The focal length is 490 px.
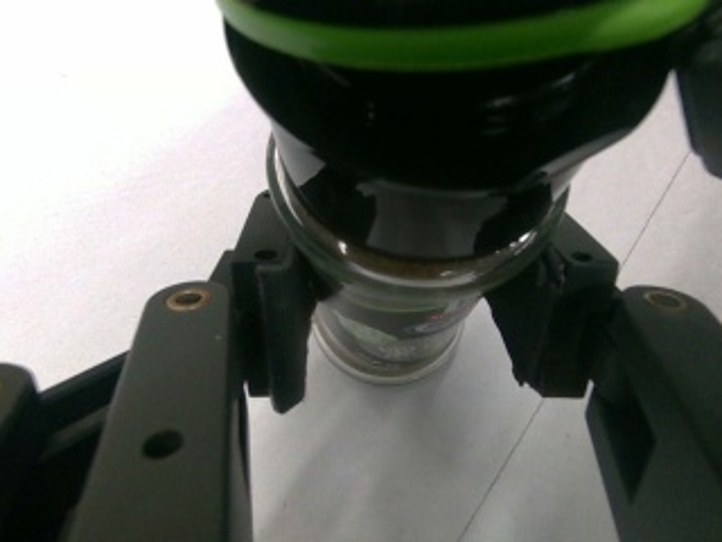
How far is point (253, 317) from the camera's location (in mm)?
62

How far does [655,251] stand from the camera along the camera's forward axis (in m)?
0.148

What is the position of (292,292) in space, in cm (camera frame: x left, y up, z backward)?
(0.8, -0.3, -6.0)

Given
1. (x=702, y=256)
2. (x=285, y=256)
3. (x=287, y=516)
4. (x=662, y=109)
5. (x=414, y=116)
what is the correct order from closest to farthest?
(x=414, y=116) < (x=285, y=256) < (x=287, y=516) < (x=702, y=256) < (x=662, y=109)

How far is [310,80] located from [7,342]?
0.475 ft

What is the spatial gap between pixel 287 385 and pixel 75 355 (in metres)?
0.100

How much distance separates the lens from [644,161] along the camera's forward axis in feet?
0.528

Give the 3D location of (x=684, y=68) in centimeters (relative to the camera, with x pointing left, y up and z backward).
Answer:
(-2.7, 1.7, -4.0)

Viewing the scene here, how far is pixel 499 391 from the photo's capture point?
5.20 inches

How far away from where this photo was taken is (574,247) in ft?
0.207

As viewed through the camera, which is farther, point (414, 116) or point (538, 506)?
point (538, 506)

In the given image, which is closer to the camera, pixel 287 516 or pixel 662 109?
pixel 287 516

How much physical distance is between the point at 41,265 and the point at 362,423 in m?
0.106

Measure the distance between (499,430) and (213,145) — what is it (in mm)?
125

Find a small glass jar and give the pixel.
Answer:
(386,328)

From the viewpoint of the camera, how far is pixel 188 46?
181 mm

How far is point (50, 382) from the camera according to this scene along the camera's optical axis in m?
0.133

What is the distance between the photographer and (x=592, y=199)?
15.5cm
